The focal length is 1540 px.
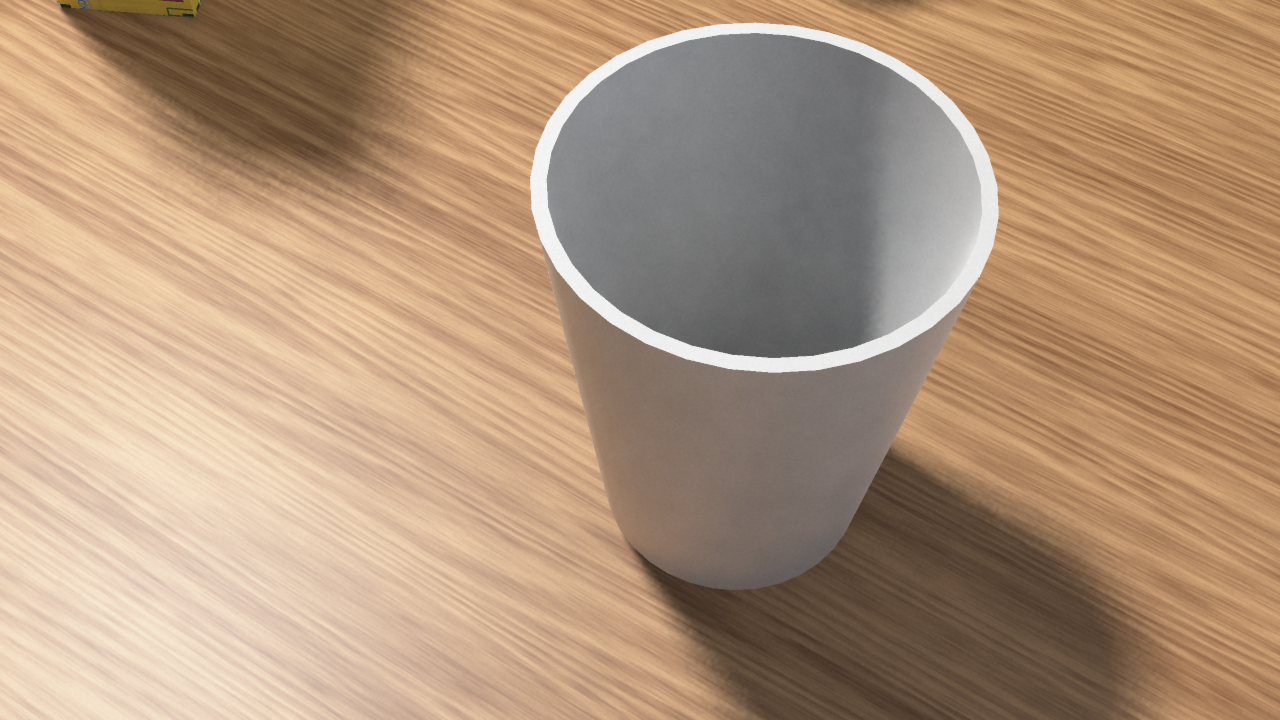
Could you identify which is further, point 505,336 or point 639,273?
point 505,336

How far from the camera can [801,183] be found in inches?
13.08

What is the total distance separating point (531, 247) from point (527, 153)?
3.4 cm

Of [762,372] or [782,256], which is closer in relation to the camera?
[762,372]

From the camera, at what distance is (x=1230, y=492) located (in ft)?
1.202

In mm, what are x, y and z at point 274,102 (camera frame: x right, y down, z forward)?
(-104, -73, 439)

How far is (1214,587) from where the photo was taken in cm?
35.1

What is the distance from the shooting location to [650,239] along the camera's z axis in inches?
13.31

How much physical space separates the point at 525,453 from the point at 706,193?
3.15 inches

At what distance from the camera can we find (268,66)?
447 millimetres

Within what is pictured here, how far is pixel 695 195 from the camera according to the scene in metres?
0.336

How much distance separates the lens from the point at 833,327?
0.354 meters

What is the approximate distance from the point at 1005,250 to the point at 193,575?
221 mm

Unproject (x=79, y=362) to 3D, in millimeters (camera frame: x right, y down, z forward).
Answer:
(-140, 1, 385)

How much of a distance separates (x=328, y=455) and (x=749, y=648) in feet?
0.363

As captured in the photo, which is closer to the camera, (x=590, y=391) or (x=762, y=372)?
(x=762, y=372)

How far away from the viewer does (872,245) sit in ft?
1.083
